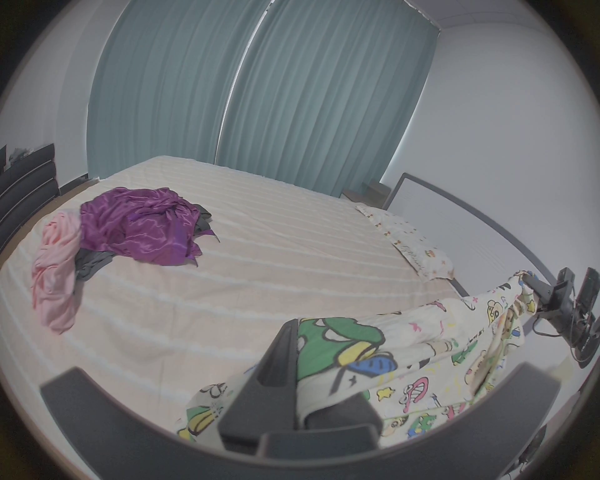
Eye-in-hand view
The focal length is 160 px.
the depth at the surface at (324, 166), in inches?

58

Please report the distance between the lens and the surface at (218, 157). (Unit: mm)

1238

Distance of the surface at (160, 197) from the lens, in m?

0.33

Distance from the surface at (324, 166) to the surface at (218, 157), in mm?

976

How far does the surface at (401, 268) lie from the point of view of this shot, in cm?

65

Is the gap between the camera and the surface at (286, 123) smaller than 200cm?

yes

